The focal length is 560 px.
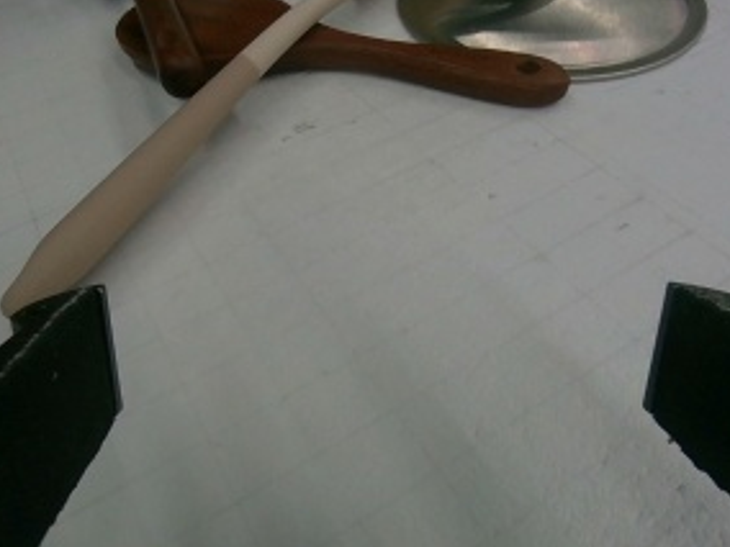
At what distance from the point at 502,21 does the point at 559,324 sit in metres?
0.170

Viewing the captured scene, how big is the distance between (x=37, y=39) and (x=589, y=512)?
1.098 ft

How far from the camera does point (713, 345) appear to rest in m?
0.084

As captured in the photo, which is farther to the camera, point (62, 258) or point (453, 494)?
point (62, 258)

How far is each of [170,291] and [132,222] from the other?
0.096 feet

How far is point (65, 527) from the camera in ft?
0.442

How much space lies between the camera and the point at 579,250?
0.189 m

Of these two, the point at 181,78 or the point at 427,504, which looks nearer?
the point at 427,504

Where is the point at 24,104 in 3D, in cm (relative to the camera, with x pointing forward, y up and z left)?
(25.3, 8.0, 16.1)

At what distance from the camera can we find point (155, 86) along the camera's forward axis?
258 mm

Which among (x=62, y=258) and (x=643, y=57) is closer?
(x=62, y=258)

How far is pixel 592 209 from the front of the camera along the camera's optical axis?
0.201 metres

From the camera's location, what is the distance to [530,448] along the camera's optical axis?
14.8 centimetres

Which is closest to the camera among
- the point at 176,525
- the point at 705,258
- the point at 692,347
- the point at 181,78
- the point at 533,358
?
the point at 692,347

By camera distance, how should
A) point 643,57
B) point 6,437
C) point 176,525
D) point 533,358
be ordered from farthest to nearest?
point 643,57 → point 533,358 → point 176,525 → point 6,437

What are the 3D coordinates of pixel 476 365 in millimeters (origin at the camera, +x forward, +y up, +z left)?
(163, -27, -32)

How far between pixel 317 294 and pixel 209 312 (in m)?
0.035

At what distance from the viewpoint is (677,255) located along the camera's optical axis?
7.39 inches

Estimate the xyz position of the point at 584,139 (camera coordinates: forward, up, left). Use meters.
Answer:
(0.225, 0.052, -0.085)

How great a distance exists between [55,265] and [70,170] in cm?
6.7

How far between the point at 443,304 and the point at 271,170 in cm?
8.9

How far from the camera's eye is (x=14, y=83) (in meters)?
0.265

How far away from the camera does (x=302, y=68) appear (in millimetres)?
261
